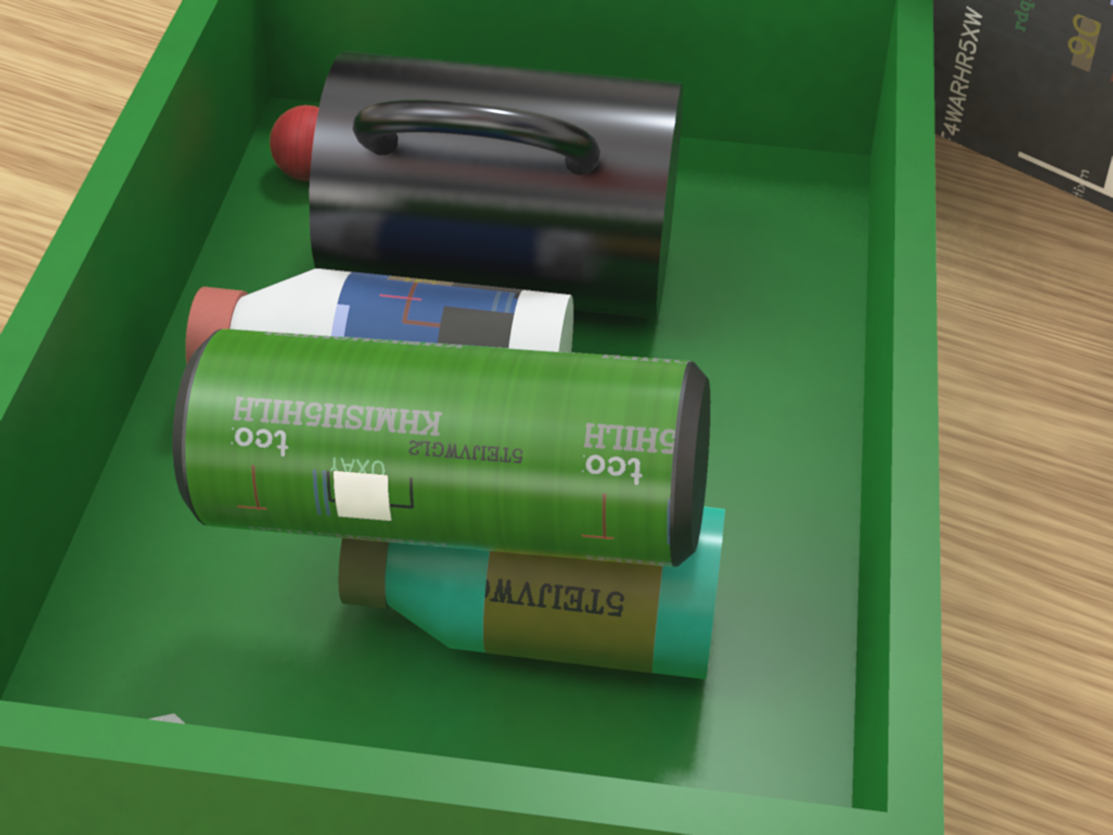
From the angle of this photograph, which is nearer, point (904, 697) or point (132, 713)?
point (904, 697)

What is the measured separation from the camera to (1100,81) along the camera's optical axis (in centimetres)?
67.8

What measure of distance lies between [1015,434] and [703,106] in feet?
0.611

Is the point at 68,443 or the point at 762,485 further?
the point at 762,485

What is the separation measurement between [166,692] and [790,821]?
0.196 m

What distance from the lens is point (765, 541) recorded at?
57.5 cm

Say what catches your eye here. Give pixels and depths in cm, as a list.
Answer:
- mug (495, 192): 60.0 cm

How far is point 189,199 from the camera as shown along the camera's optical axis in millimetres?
652

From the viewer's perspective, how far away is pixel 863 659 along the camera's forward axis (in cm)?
52.0

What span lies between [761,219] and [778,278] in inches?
1.36

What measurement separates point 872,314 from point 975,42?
5.56 inches

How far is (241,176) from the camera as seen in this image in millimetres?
706

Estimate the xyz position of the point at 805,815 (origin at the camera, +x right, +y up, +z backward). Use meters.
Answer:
(0.055, -0.087, -0.417)

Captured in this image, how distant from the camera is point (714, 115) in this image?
2.368ft

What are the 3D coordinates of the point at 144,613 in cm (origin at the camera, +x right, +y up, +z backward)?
(-12.0, -5.7, -54.9)

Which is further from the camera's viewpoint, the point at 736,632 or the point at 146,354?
the point at 146,354

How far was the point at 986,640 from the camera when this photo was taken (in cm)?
55.2

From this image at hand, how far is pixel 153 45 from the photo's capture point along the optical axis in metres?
0.775
